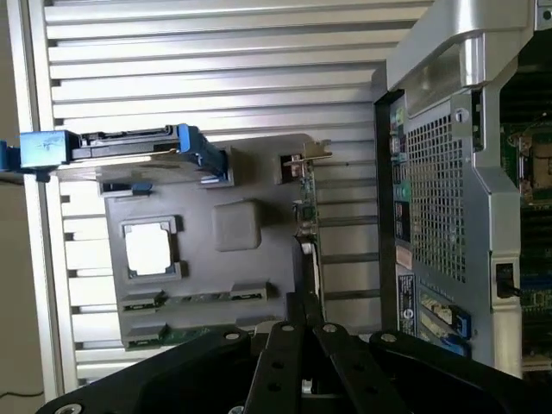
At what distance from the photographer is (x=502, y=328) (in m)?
0.19

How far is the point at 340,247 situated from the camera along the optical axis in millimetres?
363

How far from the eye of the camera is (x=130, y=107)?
35.5 cm

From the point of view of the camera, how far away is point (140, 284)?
0.35 m

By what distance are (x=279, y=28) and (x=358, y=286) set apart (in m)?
0.28

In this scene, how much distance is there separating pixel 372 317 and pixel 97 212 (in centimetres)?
31.5

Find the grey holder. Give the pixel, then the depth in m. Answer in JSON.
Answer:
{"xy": [234, 194], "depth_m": 0.348}

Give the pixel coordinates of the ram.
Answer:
(185, 333)

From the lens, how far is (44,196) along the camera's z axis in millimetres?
363

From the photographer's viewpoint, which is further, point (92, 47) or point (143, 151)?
point (92, 47)

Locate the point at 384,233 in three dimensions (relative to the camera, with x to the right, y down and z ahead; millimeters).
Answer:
(110, 23, 344)

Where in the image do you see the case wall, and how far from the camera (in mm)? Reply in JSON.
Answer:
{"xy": [435, 172], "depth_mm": 249}

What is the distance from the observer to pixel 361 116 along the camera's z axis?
1.167 feet

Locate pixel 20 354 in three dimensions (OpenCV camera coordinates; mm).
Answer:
(-954, 536, 1256)

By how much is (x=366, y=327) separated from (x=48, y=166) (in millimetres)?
324

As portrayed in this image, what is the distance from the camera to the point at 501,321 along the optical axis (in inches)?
7.54

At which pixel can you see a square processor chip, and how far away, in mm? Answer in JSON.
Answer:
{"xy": [148, 248], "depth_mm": 337}

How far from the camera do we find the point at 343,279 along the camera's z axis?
36.4 cm

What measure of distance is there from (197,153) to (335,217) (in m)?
0.20

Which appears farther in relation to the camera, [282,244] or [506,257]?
[282,244]

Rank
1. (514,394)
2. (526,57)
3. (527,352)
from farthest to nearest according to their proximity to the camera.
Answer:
(527,352), (526,57), (514,394)
